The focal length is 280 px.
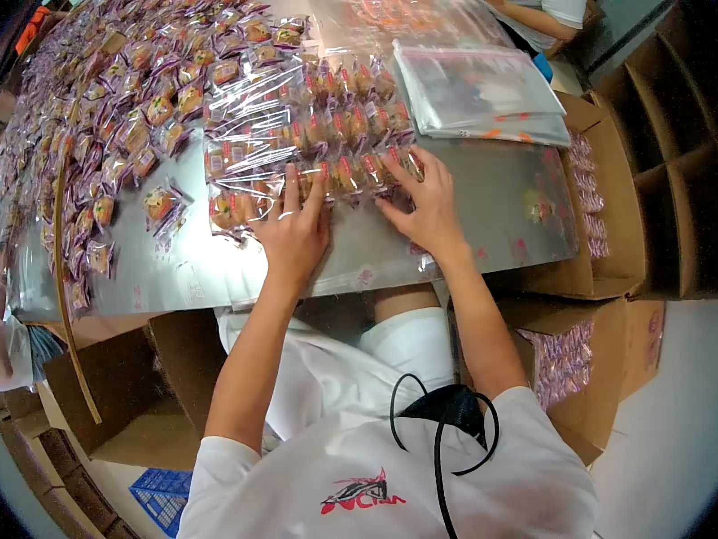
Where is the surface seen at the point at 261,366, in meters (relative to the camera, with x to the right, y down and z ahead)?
(-0.122, 0.122, 0.317)

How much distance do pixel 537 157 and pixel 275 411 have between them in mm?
756

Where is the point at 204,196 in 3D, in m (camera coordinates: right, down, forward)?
(-0.268, -0.127, 0.415)

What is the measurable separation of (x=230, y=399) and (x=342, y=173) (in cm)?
34.3

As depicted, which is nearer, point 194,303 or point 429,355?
point 194,303

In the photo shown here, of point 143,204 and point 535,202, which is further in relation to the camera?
point 535,202

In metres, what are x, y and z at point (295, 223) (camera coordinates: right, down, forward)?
(-0.083, -0.060, 0.351)

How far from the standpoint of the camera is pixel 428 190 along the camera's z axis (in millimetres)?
351

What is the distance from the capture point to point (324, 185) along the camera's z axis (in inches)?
14.58

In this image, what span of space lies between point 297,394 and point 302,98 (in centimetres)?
51.8

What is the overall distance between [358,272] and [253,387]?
23.7 centimetres

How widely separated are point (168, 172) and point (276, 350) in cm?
39.8

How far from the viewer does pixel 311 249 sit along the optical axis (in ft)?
1.221

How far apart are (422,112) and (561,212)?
14.20 inches

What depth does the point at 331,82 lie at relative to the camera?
38.3 cm

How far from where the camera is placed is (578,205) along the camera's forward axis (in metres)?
0.477

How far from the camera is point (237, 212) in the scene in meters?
0.372

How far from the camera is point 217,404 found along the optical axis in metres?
0.284

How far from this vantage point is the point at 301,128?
37.6 centimetres

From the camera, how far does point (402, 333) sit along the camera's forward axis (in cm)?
51.4
